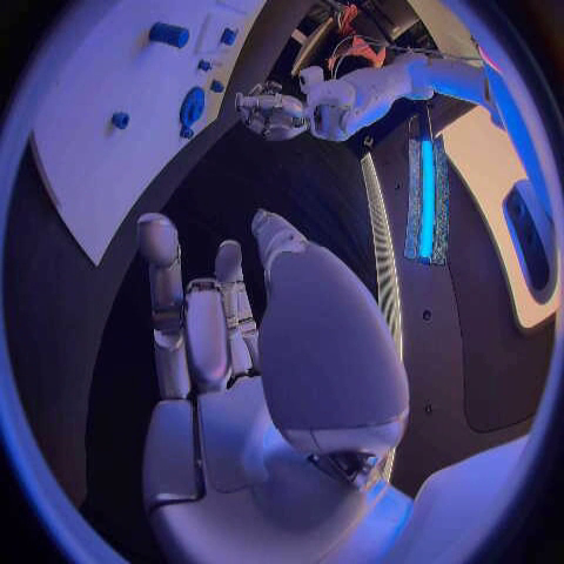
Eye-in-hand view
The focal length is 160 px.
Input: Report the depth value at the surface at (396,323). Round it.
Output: Somewhere near 115 centimeters.
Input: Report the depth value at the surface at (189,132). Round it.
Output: Somewhere near 22 centimeters.
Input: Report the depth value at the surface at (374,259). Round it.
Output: Somewhere near 153 centimeters.
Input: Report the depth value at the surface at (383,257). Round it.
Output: Somewhere near 145 centimeters.
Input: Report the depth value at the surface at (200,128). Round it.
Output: Somewhere near 28 centimeters.
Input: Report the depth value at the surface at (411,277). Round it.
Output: Somewhere near 114 centimeters.
